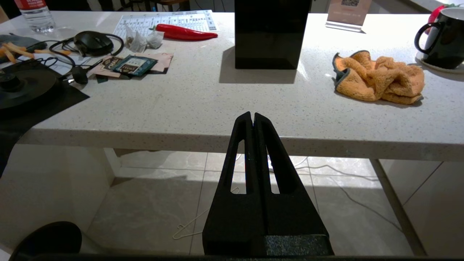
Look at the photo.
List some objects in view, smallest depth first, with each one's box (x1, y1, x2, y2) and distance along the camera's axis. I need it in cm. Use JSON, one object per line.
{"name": "orange cloth", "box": [333, 50, 424, 104], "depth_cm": 44.4}
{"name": "black box", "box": [235, 0, 312, 70], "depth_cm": 44.9}
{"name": "black mug", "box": [414, 8, 464, 69], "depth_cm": 47.0}
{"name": "black computer mouse", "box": [74, 31, 114, 56], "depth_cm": 55.9}
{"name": "crumpled clear plastic", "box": [125, 24, 164, 53], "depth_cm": 56.9}
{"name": "red chili pepper", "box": [156, 24, 218, 41], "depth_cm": 62.1}
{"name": "black trash bin", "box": [9, 221, 106, 261], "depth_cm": 85.2}

